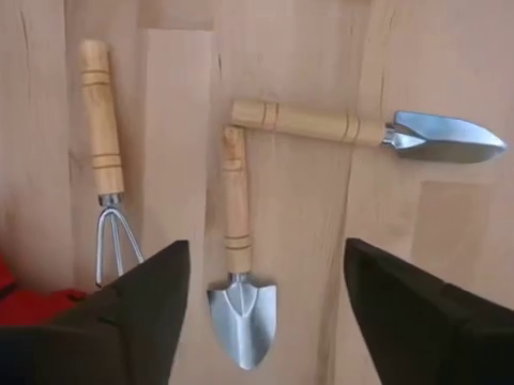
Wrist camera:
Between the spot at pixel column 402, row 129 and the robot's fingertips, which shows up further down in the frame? the robot's fingertips
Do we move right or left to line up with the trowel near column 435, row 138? right
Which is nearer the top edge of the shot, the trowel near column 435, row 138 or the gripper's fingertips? the trowel near column 435, row 138
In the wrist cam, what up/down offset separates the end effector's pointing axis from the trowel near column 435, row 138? up: 0.5 in
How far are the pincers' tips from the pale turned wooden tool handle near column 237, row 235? 4.5 in
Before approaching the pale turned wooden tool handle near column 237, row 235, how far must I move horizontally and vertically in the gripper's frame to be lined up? left: 0.4 in, then down: 1.9 in
